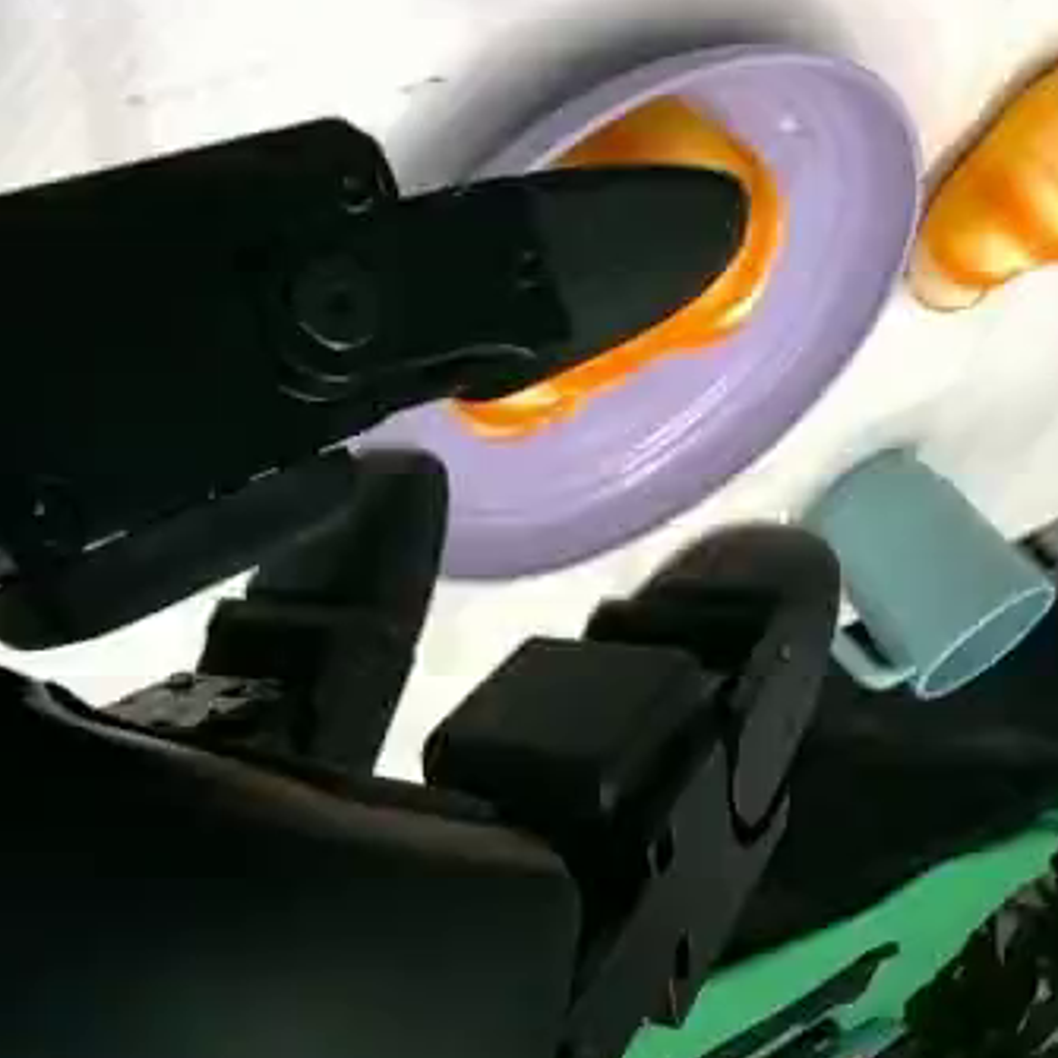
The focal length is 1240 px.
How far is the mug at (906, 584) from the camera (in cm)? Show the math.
Actual span ≈ 11.3 cm
Edge pixels: (818, 499), (990, 665)
Span in the image = sqrt((990 - 818)^2 + (665 - 499)^2) = 239 px
Distance = focal length * actual span / span in the image = 1240 * 11.3 / 239 = 58.6 cm
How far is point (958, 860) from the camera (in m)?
1.023
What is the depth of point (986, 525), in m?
0.563
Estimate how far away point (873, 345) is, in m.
0.493
